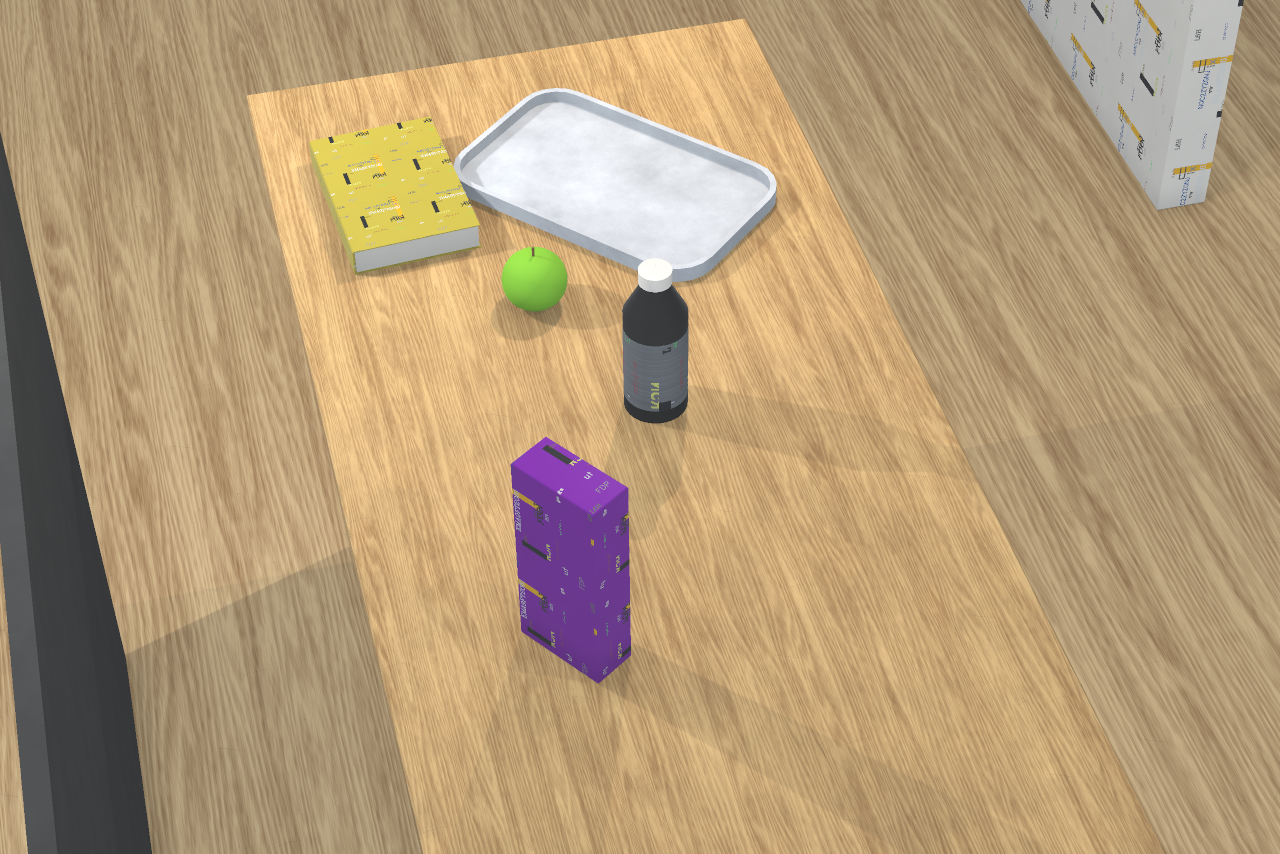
From the lens, the box at (572,558) is about 1.9 metres away.
The camera's distance to the point at (1137,324) comes out to 3.5 metres.
Comparing the bottle at (655,346) and the point at (643,155), the more distant object is the point at (643,155).
The camera's distance to the tray at (616,182) comes out to 2.4 metres.
